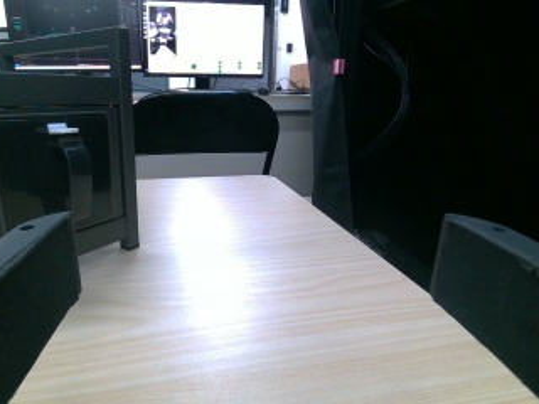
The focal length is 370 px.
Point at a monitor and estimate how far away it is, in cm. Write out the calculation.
Position in the image: (202, 36)
Opposite edges: (144, 43), (265, 43)
Span in pixels = 265 − 144 = 121 px
Real span ≈ 60.6 cm
Depth = focal length × real span / span in pixels = 370 × 60.6 / 121 = 185.3 cm
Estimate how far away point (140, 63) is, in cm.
185.5
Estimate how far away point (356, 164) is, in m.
1.405
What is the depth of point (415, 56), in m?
1.256
